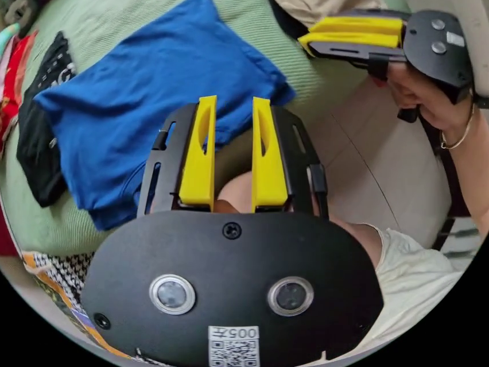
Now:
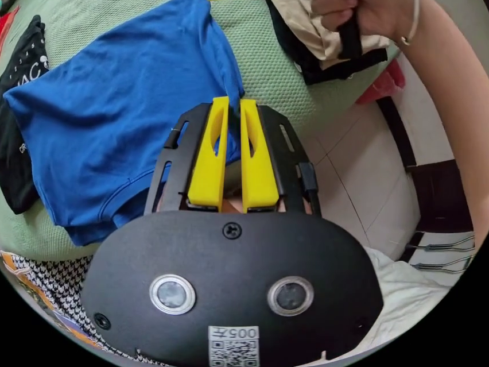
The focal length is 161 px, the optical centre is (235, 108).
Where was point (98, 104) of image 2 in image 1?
[122, 95]
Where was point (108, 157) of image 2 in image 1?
[130, 139]
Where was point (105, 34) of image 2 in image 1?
[125, 39]
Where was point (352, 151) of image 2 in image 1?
[377, 136]
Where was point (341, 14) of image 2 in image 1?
moved
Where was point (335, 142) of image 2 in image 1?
[359, 128]
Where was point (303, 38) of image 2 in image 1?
[297, 15]
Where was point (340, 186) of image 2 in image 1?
[367, 174]
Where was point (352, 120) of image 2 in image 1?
[374, 105]
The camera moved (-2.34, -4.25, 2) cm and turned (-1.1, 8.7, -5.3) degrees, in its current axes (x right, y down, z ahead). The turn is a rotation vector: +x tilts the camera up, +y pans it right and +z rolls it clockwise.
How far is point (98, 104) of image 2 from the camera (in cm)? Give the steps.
Match in image 1: (122, 95)
Lens distortion: too large to triangulate
Depth ≈ 20.1 cm
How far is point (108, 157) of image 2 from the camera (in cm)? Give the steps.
Match in image 1: (130, 139)
Lens distortion: too large to triangulate
Depth ≈ 18.1 cm
